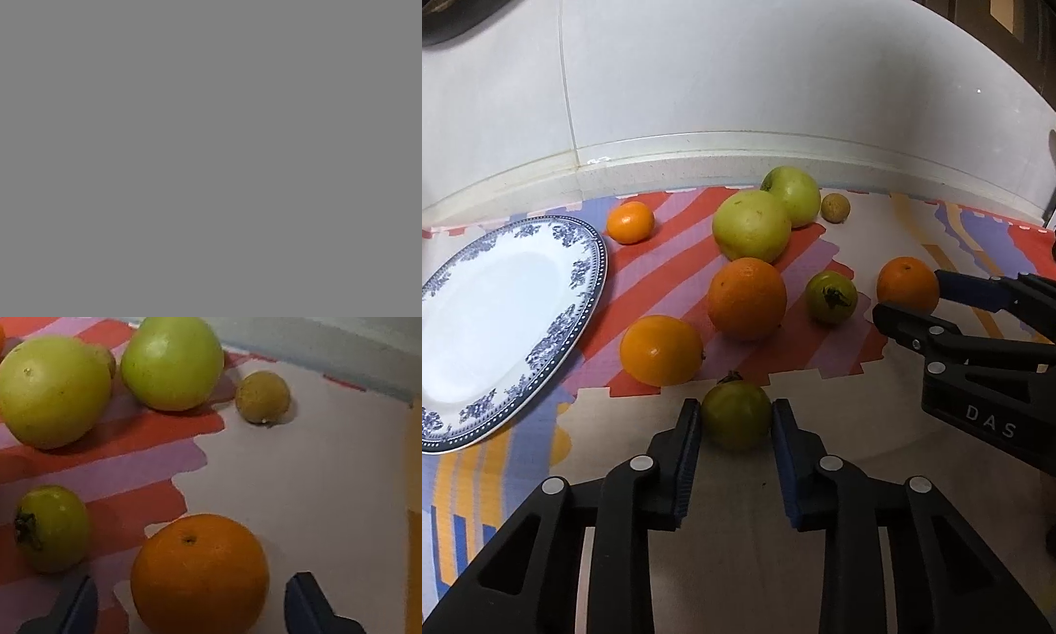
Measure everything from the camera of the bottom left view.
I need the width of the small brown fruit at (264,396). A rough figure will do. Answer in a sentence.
The breadth of the small brown fruit at (264,396) is about 3 cm.
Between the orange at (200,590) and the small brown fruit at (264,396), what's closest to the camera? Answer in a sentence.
For the orange at (200,590) versus the small brown fruit at (264,396), closer to the camera is the orange.
